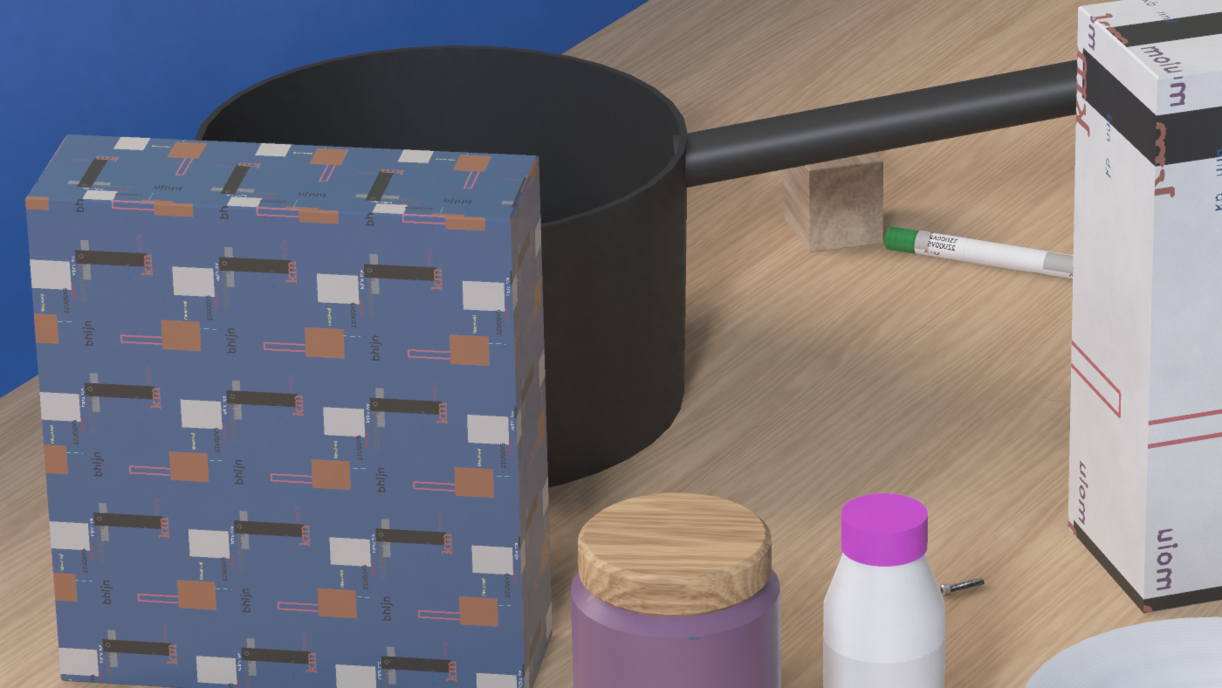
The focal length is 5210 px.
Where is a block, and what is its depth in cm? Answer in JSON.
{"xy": [836, 202], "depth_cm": 227.1}
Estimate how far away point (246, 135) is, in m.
2.16
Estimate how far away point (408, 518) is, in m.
1.89
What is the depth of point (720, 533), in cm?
171.0
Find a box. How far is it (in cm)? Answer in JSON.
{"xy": [292, 414], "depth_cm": 187.7}
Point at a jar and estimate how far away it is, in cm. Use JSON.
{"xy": [676, 596], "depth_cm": 168.4}
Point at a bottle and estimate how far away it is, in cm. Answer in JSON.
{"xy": [883, 600], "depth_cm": 179.1}
